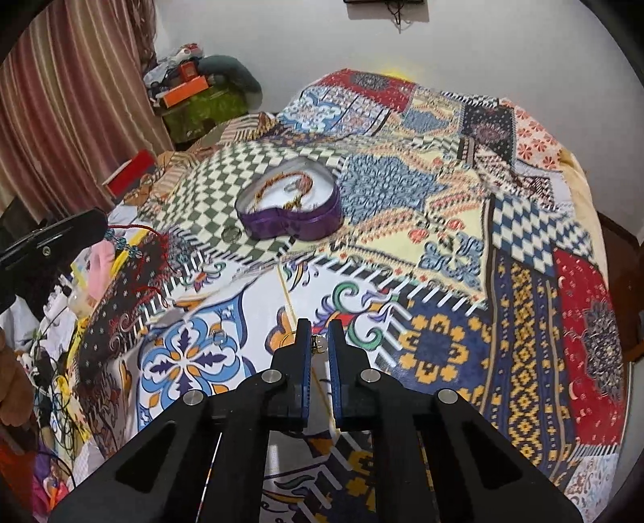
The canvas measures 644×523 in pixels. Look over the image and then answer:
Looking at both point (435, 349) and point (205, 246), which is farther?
point (205, 246)

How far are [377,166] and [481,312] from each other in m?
0.20

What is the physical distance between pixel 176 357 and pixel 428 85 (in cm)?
147.2

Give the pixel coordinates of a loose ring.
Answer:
(231, 232)

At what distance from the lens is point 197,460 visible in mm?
45

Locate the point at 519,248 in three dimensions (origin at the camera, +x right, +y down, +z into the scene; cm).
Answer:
(18.4, -1.3, 18.0)

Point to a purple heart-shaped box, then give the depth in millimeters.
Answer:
[290, 223], 217 millimeters

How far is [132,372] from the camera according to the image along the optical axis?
0.399 ft

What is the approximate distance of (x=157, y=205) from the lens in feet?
2.13

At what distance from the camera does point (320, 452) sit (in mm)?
88

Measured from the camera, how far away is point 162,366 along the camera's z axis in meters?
0.12

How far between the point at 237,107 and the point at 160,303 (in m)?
1.70

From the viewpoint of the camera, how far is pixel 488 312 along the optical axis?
13.6 centimetres

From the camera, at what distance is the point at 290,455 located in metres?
0.09

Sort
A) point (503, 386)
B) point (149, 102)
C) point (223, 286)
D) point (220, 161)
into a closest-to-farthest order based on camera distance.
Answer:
1. point (503, 386)
2. point (223, 286)
3. point (220, 161)
4. point (149, 102)

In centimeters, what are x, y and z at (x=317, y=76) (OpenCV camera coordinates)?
(-1.4, -110.4, 119.6)

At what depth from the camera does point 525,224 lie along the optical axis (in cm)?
19.3

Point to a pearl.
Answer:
(318,344)

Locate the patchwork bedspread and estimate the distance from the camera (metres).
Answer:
(444, 240), 0.173 metres

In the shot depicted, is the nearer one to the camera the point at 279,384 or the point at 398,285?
the point at 279,384

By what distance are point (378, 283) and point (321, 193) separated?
10.7cm
